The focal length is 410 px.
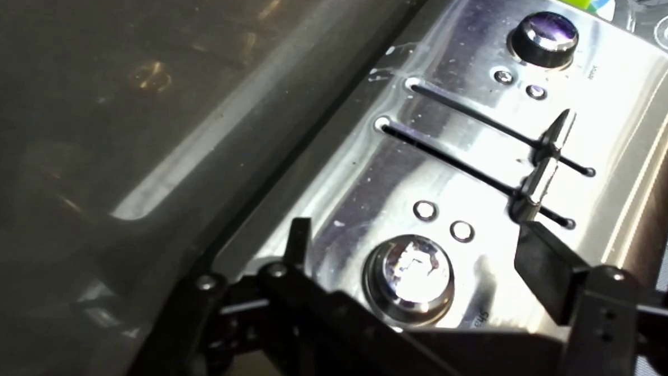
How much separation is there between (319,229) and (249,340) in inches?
3.43

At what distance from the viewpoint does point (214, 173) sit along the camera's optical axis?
20.1cm

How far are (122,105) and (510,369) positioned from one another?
0.459 feet

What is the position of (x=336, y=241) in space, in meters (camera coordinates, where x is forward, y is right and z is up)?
(0.193, 0.001, -0.025)

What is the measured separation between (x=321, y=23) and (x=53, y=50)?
137 millimetres

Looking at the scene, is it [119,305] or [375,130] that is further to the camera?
[375,130]

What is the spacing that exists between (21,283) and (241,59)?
118 millimetres

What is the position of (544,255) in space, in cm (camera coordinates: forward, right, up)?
(13.9, 7.2, -2.3)

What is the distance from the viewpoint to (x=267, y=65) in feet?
0.66

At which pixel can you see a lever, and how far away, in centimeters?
[534,187], 18.6 centimeters

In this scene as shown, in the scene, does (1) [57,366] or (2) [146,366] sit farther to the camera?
(1) [57,366]

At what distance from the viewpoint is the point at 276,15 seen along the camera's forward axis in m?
0.19

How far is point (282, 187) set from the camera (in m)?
0.21

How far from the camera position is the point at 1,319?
0.14m

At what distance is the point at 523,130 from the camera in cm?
22.4

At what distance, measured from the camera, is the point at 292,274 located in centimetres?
11.6

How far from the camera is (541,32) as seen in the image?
24.2cm

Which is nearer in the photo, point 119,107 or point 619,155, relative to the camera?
point 119,107
